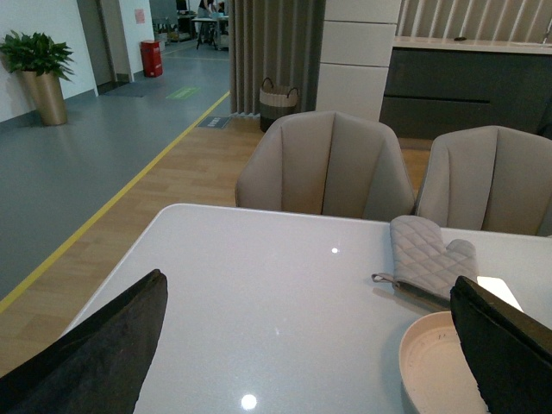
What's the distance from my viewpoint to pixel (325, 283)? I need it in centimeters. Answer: 61.4 cm
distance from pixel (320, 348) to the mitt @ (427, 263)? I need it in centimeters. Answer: 26.1 cm
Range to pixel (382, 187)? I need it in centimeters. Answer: 87.5 cm
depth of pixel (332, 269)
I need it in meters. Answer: 0.645 m
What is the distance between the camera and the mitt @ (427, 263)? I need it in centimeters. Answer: 61.3 cm
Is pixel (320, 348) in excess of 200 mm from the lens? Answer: Yes
